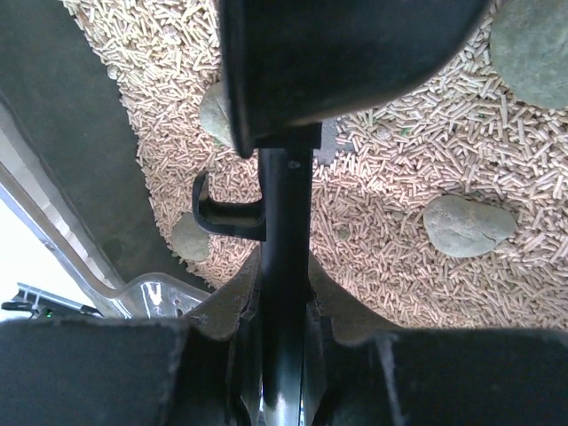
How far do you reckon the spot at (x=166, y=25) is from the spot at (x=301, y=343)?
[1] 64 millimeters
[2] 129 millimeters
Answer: [2] 129 millimeters
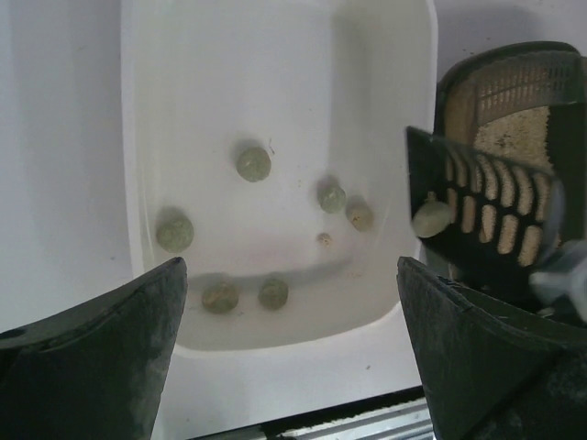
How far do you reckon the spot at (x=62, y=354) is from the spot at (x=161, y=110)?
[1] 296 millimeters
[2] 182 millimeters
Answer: [1] 296 millimeters
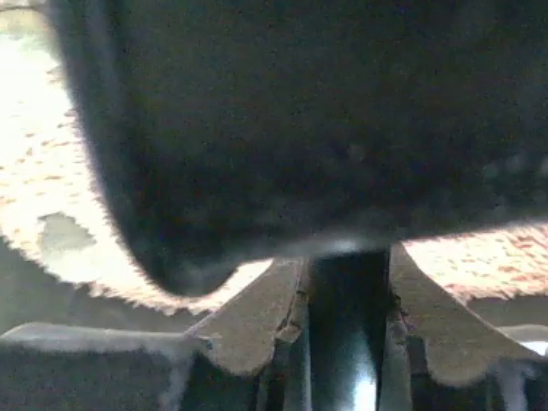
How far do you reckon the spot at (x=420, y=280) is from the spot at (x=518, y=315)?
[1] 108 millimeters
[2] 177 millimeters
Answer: [1] 108 millimeters
